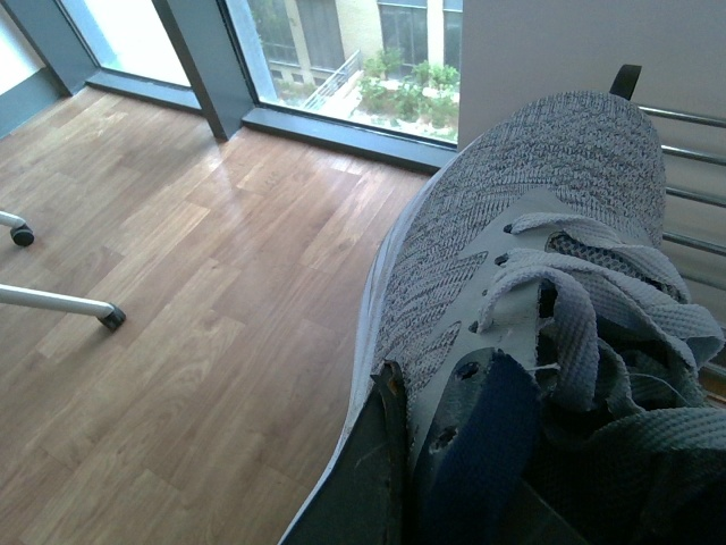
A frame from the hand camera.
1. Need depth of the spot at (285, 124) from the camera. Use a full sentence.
Relative to the camera, the spot at (285, 124) sits at a depth of 1397 millimeters.
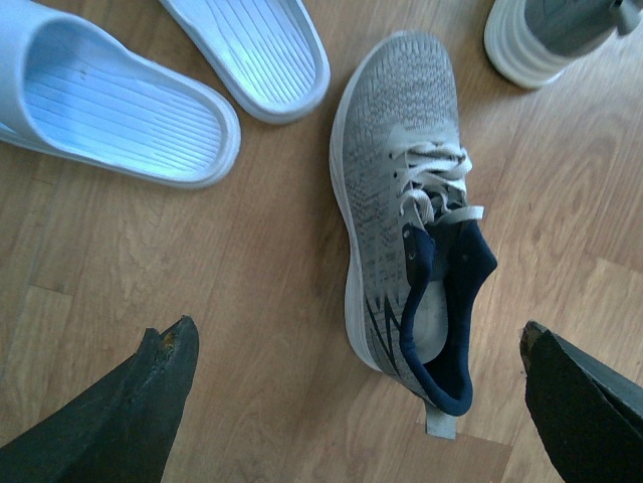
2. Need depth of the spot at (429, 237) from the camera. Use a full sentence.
Relative to the camera, the spot at (429, 237) sits at a depth of 233 millimeters.
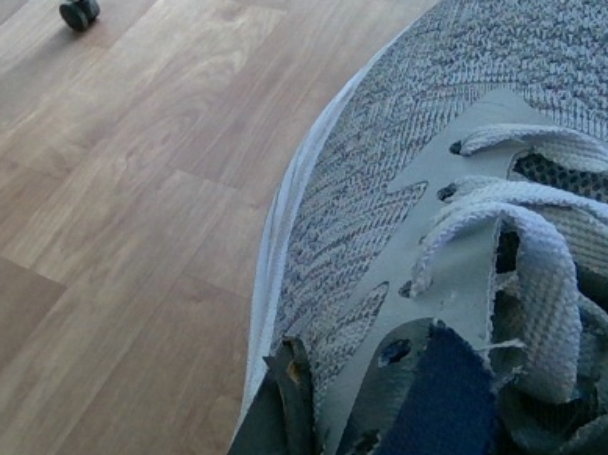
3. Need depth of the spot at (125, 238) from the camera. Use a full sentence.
Relative to the camera, the spot at (125, 238) sits at a depth of 704 millimeters.
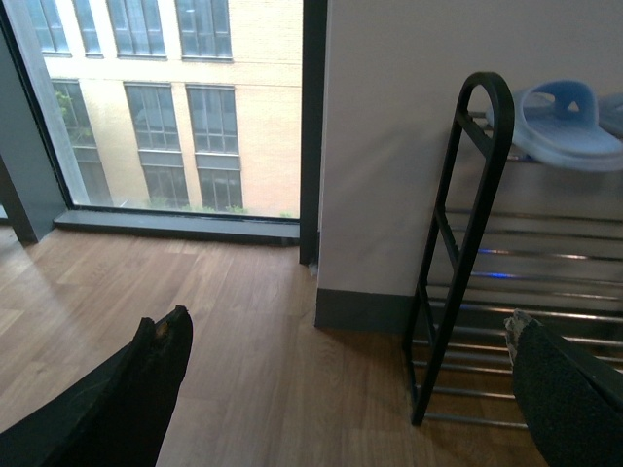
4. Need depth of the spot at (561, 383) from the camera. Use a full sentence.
Relative to the camera, the spot at (561, 383) sits at a depth of 78 millimeters.
